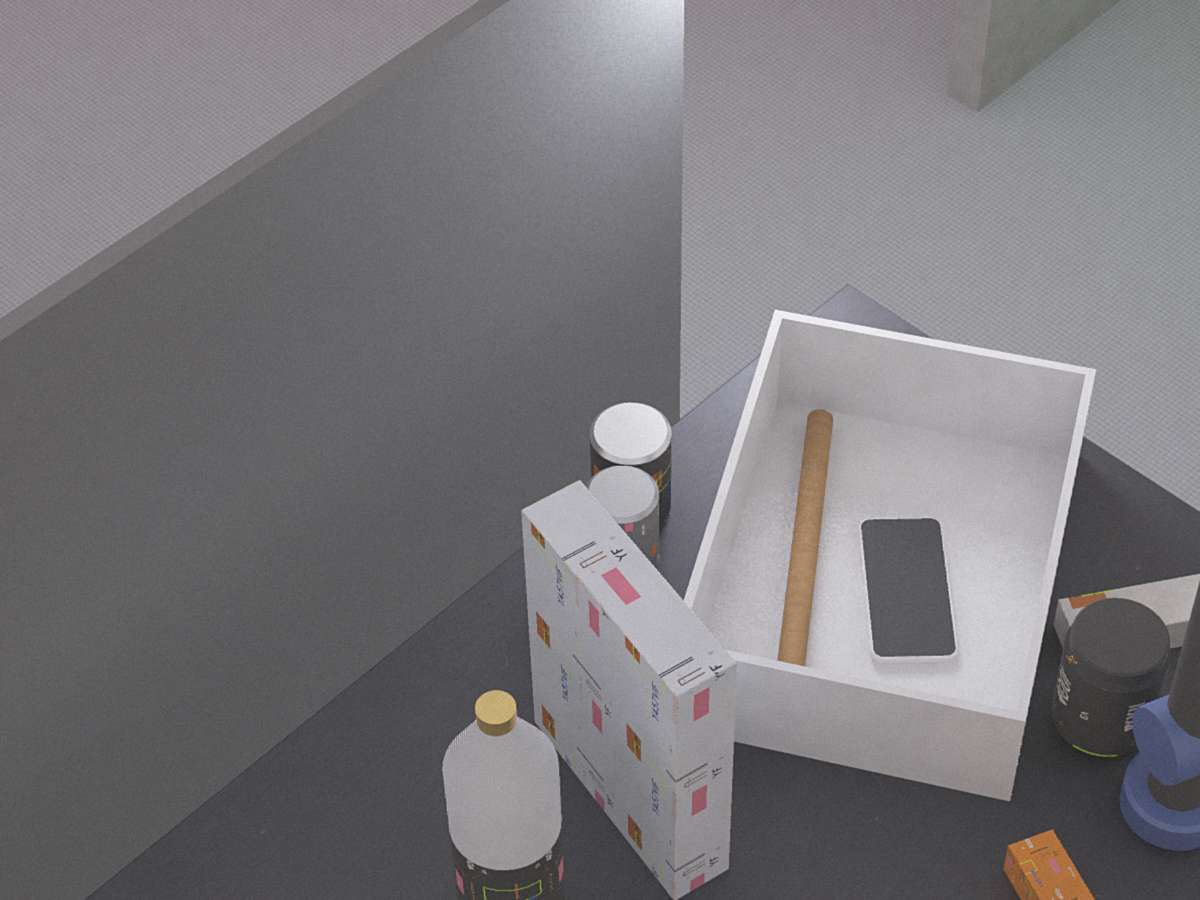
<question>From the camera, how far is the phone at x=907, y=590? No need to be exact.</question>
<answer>approximately 2.3 metres</answer>
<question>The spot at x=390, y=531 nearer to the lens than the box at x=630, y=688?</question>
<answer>nope</answer>
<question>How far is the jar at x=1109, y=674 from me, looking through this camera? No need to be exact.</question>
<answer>approximately 2.1 metres</answer>
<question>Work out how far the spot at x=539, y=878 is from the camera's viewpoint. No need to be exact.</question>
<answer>approximately 2.0 metres</answer>
